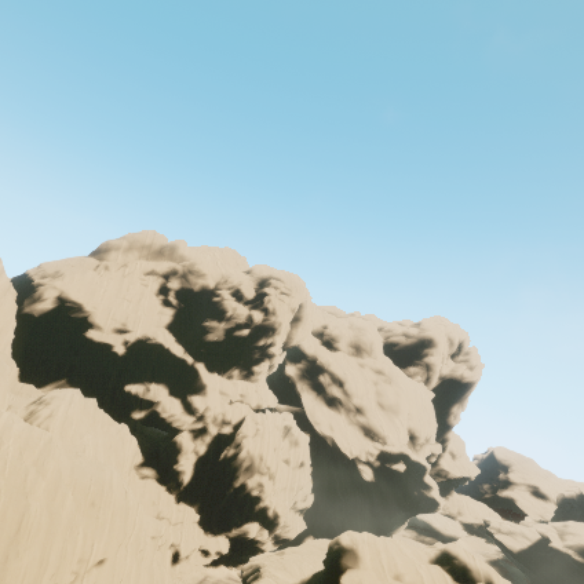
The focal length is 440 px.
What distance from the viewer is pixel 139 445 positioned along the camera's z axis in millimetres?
50597

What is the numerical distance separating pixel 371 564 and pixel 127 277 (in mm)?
48070

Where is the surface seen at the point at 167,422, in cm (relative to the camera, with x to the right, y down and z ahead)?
(-1489, 1543, 5190)

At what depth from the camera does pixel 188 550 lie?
1806 inches

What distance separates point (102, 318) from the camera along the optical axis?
54.9 metres

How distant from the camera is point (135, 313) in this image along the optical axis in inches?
2313

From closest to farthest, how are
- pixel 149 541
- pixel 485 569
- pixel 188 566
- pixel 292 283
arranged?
pixel 485 569, pixel 149 541, pixel 188 566, pixel 292 283

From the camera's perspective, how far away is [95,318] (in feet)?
178

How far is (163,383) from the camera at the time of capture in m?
55.1

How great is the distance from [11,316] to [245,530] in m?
36.9

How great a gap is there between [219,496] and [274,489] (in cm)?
792

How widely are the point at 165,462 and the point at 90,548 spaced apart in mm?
20145

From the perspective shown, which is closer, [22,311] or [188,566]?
[188,566]

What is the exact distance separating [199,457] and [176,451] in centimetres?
269

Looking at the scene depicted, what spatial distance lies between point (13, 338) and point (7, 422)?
925 inches

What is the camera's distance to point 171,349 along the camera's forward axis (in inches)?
2206

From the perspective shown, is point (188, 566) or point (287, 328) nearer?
point (188, 566)

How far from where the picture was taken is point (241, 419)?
54.9m

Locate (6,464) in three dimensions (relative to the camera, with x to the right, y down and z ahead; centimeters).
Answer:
(-1719, 1041, 2569)

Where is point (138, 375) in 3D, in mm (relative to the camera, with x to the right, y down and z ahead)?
(-19604, 10622, 55029)

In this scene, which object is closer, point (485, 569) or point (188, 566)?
point (485, 569)

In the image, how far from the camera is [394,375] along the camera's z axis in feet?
271

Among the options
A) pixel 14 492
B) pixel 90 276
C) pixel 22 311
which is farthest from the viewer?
pixel 90 276
